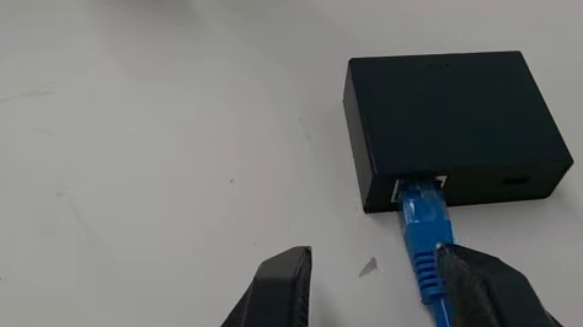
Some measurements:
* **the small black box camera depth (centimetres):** 12.9
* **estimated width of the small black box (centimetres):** 5.5
